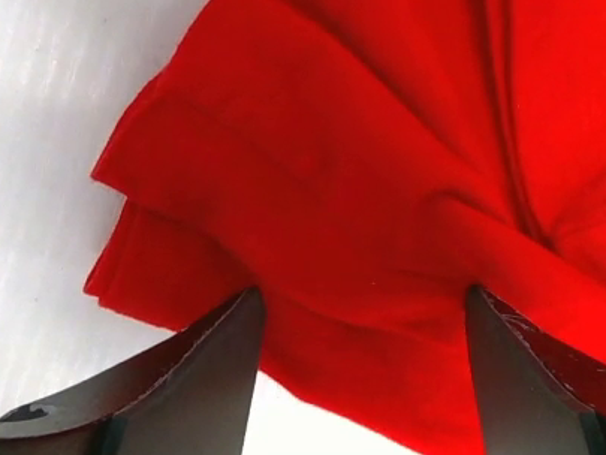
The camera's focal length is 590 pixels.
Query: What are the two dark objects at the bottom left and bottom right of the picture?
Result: They are the two fingers of the gripper.
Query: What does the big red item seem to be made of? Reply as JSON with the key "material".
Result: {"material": "fabric"}
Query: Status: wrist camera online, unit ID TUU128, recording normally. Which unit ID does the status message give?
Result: The unit ID is TUU128.
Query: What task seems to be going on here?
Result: Handling or folding a red cloth item
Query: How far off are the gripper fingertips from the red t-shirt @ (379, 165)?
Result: About 35 mm
